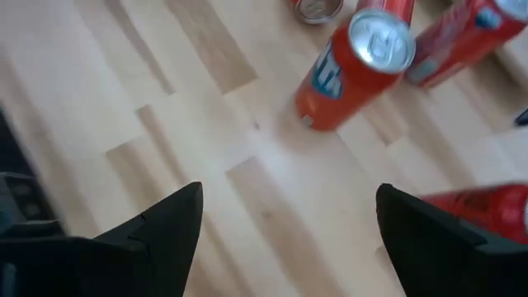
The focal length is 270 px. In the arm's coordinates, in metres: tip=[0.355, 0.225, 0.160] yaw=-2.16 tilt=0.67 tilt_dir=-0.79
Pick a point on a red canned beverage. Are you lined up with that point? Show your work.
Red canned beverage: pixel (492, 205)
Going straight down, the gripper lands at: (251, 215)
Gap right in the image ≈ 0.172 m
Gap up in the image ≈ 0.004 m
Image right, in the arm's axes = (cos(yaw), sin(yaw)) = (cos(-2.16), sin(-2.16)) = (-0.556, -0.831)
Image up, in the arm's axes = (-sin(yaw), cos(yaw)) = (0.831, -0.556)
Move = gap right × image right + gap up × image up = 0.172 × (-0.556, -0.831) + 0.004 × (0.831, -0.556) = (-0.092, -0.145) m
Target = tip + move = (0.355, 0.225) + (-0.092, -0.145) = (0.263, 0.080) m
Distance to move = √((-0.092)² + (-0.145)²) = 0.172 m
Lined up (within 0.02 m)? 0.172 ≥ 0.02, so no
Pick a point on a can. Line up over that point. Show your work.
Can: pixel (481, 23)
Going straight down, the gripper lands at: (251, 215)
Gap right in the image ≈ 0.207 m
Gap up in the image ≈ 0.177 m
Image right, in the arm's axes = (cos(yaw), sin(yaw)) = (cos(-2.16), sin(-2.16)) = (-0.556, -0.831)
Image up, in the arm's axes = (-sin(yaw), cos(yaw)) = (0.831, -0.556)
Move = gap right × image right + gap up × image up = 0.207 × (-0.556, -0.831) + 0.177 × (0.831, -0.556) = (0.032, -0.270) m
Target = tip + move = (0.355, 0.225) + (0.032, -0.270) = (0.387, -0.045) m
Distance to move = √(0.032² + (-0.270)²) = 0.272 m
Lined up before moving (within 0.02 m)? 0.272 ≥ 0.02, so no
